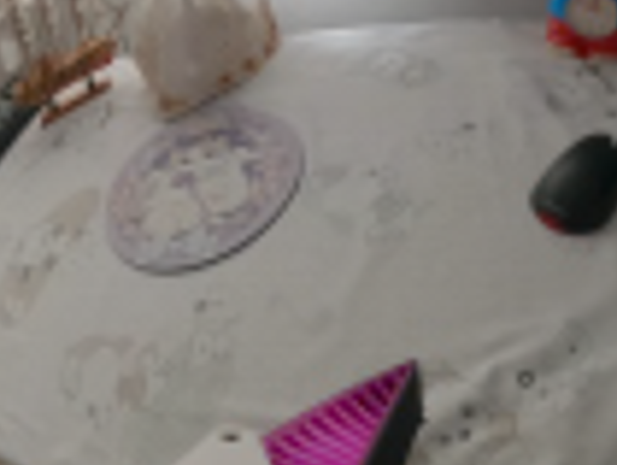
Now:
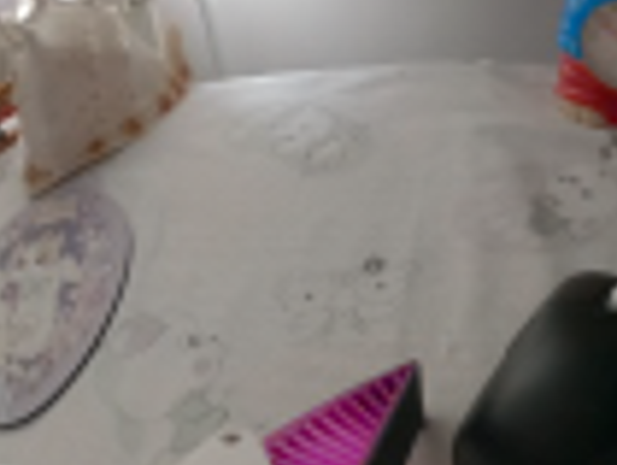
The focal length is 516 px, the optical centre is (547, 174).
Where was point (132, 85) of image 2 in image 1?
[248, 36]
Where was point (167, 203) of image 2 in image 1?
[311, 108]
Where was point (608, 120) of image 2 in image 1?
[579, 53]
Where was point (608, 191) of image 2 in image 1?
[583, 91]
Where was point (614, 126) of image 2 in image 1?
[583, 57]
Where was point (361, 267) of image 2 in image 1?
[462, 128]
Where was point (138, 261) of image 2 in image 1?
[307, 141]
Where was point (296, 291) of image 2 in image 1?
[429, 141]
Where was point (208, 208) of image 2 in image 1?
[347, 108]
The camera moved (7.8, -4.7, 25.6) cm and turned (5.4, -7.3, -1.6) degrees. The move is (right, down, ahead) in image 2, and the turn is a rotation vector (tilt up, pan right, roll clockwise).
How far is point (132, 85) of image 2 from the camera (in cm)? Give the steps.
In image 1: (248, 36)
Lens distortion: too large to triangulate
Depth ≈ 33.7 cm
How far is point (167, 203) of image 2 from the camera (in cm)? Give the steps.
In image 1: (311, 108)
Lens distortion: too large to triangulate
Depth ≈ 28.1 cm
